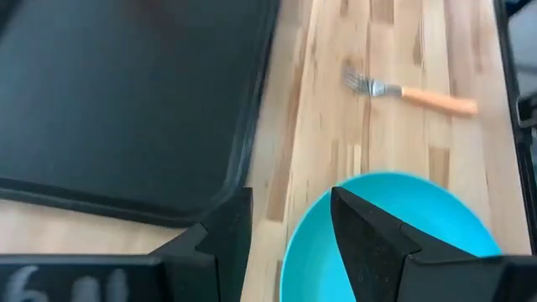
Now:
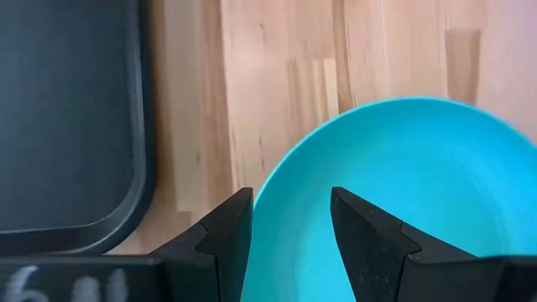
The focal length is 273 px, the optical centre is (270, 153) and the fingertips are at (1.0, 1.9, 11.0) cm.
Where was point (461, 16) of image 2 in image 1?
[438, 138]
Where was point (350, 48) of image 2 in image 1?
[371, 142]
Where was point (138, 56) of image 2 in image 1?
[251, 116]
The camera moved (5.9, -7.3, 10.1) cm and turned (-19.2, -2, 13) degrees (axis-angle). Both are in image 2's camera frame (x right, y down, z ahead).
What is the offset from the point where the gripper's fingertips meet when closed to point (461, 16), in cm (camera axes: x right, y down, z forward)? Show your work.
In image 1: (438, 138)
Lens distortion: small, but the parallax is too slight for a reliable depth
Estimated depth: about 22.4 cm
Right of the camera: about 16.0 cm
Down from the camera: about -11.4 cm
From the fingertips = (right, down, depth) - fingertips = (16.0, -11.4, 22.4) - (1.0, 1.9, 11.0) = (15.0, -13.3, 11.4) cm
If I closed now, would that point be between the fingertips? no
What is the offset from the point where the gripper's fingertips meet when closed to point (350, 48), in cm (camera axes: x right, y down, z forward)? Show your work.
In image 1: (371, 142)
Lens distortion: small
Corrected for the turn = (371, 142) rotated by (19.2, 2, -13) degrees = (375, 18)
Disparity in y = 18 - 48 = -30 px
Pixels from centre = 18 - 153 = -135 px
Depth = (focal length * move down - pixels from centre * move ahead) / disparity = (273 * (-7.3) - (-135) * 10.1) / (-30) = (-1992.9 - (-1363.5)) / (-30) = -629.4 / (-30) = 21.0 cm
Right of the camera = (x - centre x) * depth / focal length = (350 - 270) * 21.0 / 273 = 6.2 cm
Down from the camera = (y - centre y) * depth / focal length = (48 - 153) * 21.0 / 273 = -8.1 cm
From the fingertips = (right, down, depth) - fingertips = (6.2, -8.1, 21.0) - (1.0, 1.9, 11.0) = (5.2, -10.0, 10.0) cm
If I closed now, would that point be between the fingertips? no
